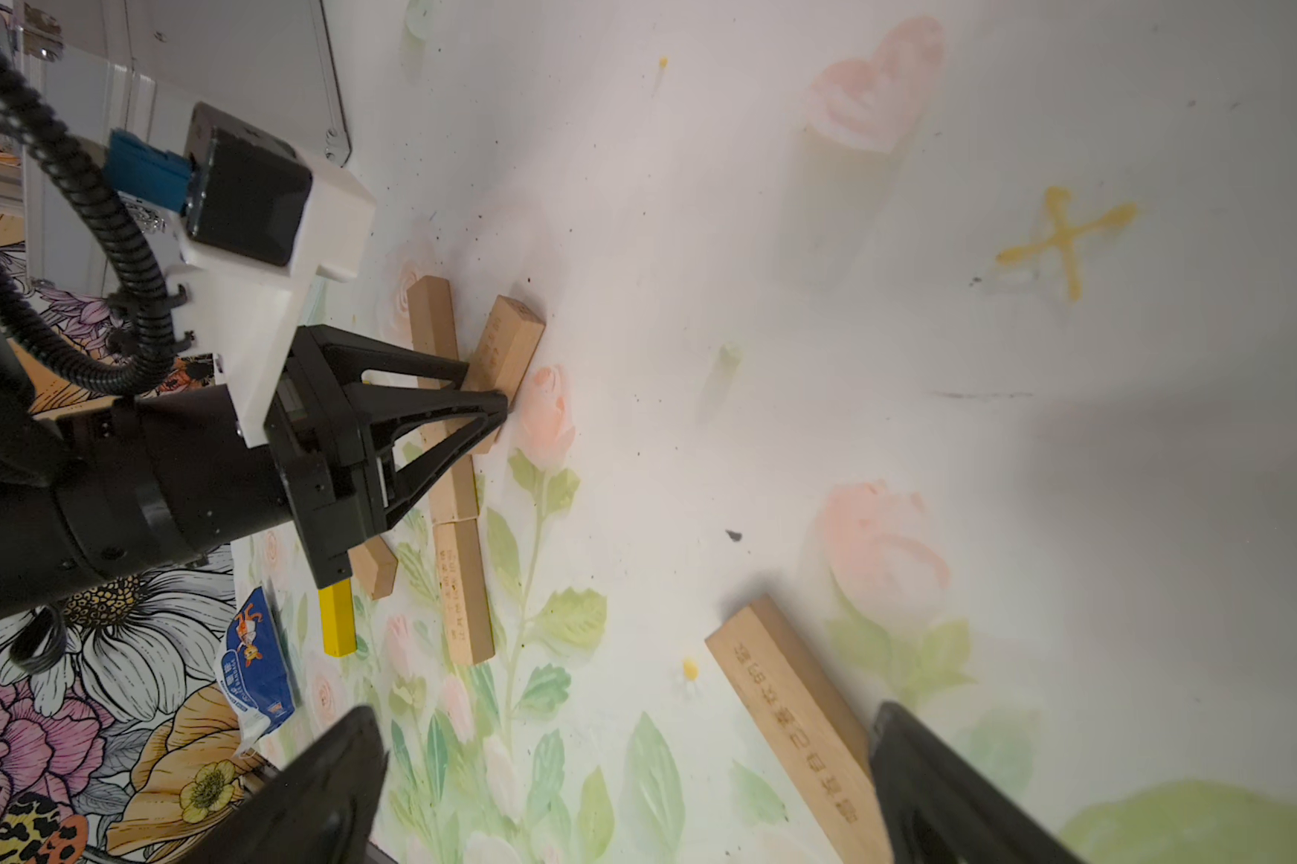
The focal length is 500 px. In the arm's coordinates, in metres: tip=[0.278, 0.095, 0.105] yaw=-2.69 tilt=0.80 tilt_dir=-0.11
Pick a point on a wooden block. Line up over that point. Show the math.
Wooden block: pixel (808, 723)
Where the gripper would land: (816, 583)
Offset right in the picture ≈ 0.004 m
Offset up in the picture ≈ -0.038 m
Picture right, in the arm's axes = (cos(yaw), sin(yaw)) = (cos(-2.69), sin(-2.69)) = (-0.900, -0.436)
Picture up, in the arm's axes = (-sin(yaw), cos(yaw)) = (0.436, -0.900)
Move = offset right × picture right + offset up × picture up = 0.004 × (-0.900, -0.436) + (-0.038) × (0.436, -0.900) = (-0.020, 0.032) m
New position = tip + move = (0.278, 0.095) + (-0.020, 0.032) = (0.258, 0.127) m
Distance to move = √((-0.020)² + 0.032²) = 0.038 m
Lined up before the move (within 0.02 m)? 0.038 ≥ 0.02, so no
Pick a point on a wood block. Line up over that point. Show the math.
Wood block: pixel (371, 558)
Where the gripper would land: (816, 583)
Offset right in the picture ≈ -0.307 m
Offset up in the picture ≈ -0.049 m, ignoring height (the point only appears above the landing spot because of the viewpoint)
Picture right, in the arm's axes = (cos(yaw), sin(yaw)) = (cos(-2.69), sin(-2.69)) = (-0.900, -0.436)
Picture up, in the arm's axes = (-sin(yaw), cos(yaw)) = (0.436, -0.900)
Move = offset right × picture right + offset up × picture up = -0.307 × (-0.900, -0.436) + (-0.049) × (0.436, -0.900) = (0.255, 0.178) m
New position = tip + move = (0.278, 0.095) + (0.255, 0.178) = (0.533, 0.273) m
Distance to move = √(0.255² + 0.178²) = 0.311 m
Lined up before the move (within 0.02 m)? 0.311 ≥ 0.02, so no
